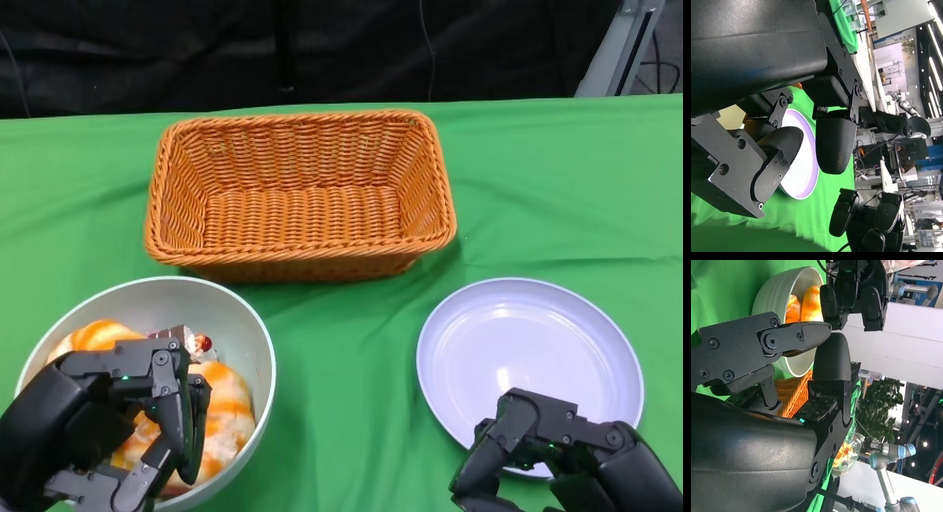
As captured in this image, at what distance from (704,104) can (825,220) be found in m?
0.572

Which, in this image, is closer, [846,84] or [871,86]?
[846,84]

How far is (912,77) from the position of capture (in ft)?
17.965

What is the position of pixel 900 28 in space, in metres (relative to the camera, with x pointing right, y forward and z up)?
(0.545, 1.294, 0.638)

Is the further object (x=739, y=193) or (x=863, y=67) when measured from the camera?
(x=863, y=67)

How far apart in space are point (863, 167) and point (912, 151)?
88.6cm

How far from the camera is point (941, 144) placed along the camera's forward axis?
18.620 feet

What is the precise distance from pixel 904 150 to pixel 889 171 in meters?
0.428

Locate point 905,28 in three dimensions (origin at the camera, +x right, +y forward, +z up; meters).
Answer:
(0.573, 1.276, 0.628)

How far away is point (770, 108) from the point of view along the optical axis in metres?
0.144

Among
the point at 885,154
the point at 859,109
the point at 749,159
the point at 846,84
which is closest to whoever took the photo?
the point at 749,159

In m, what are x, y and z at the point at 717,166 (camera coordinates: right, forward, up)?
(-0.036, 0.077, -0.015)

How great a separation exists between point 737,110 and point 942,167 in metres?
6.654

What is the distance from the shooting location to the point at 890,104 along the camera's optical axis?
9.692 feet

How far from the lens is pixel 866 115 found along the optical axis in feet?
7.034

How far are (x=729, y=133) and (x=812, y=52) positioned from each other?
0.151 ft

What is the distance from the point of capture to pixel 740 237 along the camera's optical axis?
1.112ft

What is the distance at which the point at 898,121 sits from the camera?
1982mm

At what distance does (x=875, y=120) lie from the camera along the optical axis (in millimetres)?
2135

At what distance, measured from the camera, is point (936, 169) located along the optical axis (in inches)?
225.25

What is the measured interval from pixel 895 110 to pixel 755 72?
304.4 cm

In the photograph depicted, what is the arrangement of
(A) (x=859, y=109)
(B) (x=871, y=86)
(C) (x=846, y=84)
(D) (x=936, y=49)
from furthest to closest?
(D) (x=936, y=49), (A) (x=859, y=109), (B) (x=871, y=86), (C) (x=846, y=84)
